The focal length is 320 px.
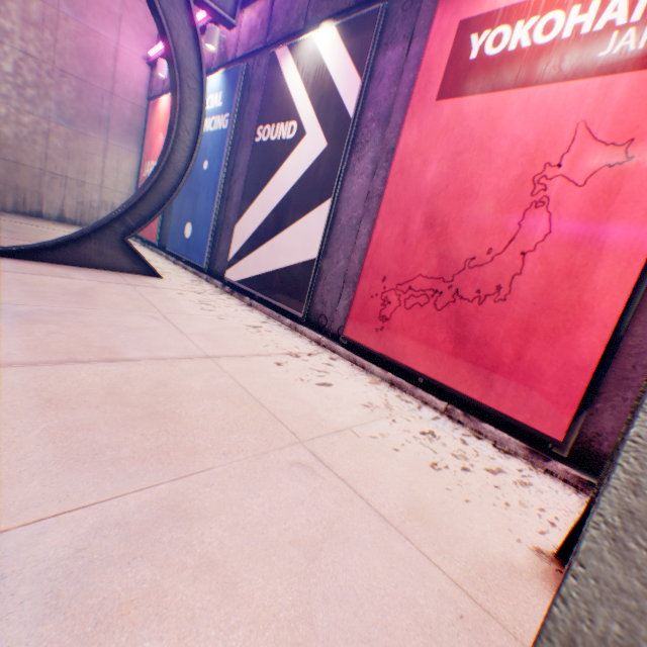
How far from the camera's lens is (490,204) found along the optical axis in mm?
3207

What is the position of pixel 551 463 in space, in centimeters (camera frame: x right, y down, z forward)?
(196, 120, 278)

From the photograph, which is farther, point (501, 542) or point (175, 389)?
point (175, 389)

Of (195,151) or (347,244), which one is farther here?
(195,151)

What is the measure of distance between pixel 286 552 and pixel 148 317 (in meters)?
3.39

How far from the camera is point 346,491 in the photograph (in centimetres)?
191

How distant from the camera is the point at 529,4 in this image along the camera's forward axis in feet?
9.96

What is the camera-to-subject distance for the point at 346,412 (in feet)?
9.50

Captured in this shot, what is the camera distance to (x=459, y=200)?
135 inches

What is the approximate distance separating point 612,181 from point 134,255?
267 inches

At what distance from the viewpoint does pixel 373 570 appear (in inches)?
57.4

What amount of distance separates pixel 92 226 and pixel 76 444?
5154 millimetres

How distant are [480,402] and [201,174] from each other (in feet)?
25.8

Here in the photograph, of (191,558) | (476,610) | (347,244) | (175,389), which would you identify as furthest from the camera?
(347,244)

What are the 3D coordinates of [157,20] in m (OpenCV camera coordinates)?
(-2.71, -4.93, 5.27)

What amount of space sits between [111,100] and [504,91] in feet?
42.0

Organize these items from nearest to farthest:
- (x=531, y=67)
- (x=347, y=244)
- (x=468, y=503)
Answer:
1. (x=468, y=503)
2. (x=531, y=67)
3. (x=347, y=244)

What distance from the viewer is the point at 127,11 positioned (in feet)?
34.1

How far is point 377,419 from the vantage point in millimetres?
2941

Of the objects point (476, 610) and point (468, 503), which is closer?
point (476, 610)

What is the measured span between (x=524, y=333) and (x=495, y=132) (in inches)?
78.4

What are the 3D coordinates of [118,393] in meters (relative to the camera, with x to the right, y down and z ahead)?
(-1.43, 0.49, 2.26)

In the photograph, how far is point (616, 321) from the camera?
8.39ft
